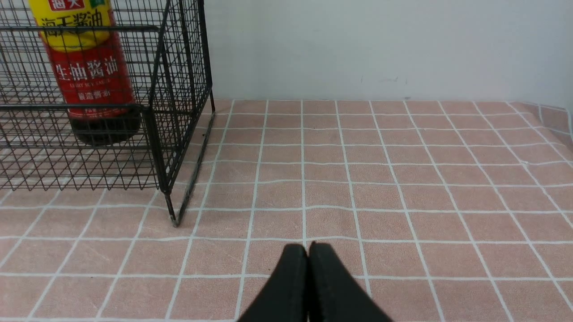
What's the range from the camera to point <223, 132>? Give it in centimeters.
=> 52.8 cm
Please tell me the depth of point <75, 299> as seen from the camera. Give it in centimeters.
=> 31.8 cm
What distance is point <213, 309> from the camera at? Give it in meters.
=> 0.310 m
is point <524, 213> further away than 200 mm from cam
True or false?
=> true
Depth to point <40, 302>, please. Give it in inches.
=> 12.4 in
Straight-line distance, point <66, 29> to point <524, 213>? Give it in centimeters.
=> 44.0 cm
